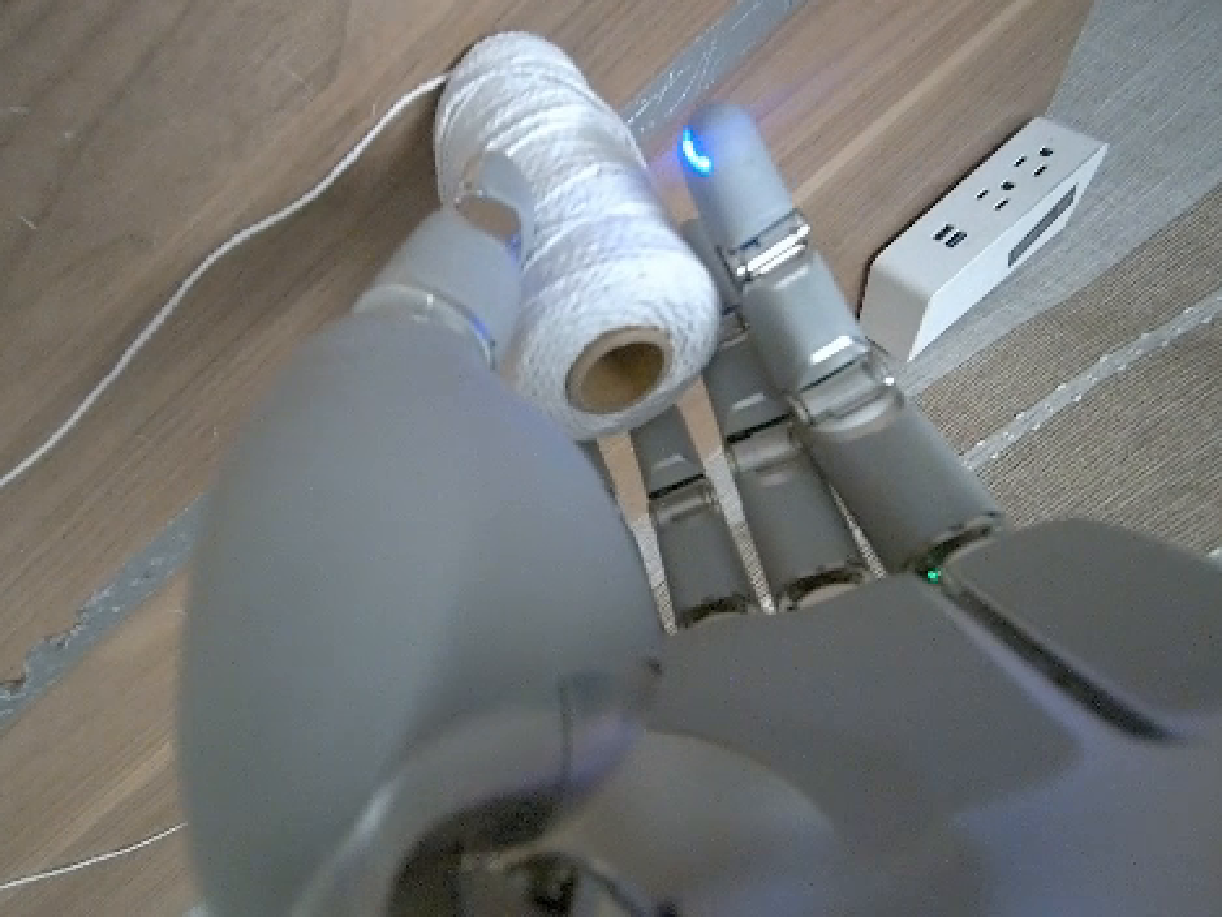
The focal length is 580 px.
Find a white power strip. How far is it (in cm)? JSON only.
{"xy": [996, 217], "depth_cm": 34.4}
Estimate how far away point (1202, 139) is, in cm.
36.4
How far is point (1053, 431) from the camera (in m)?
0.341
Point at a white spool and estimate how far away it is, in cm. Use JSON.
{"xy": [637, 303], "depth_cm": 11.5}
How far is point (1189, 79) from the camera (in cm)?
37.8
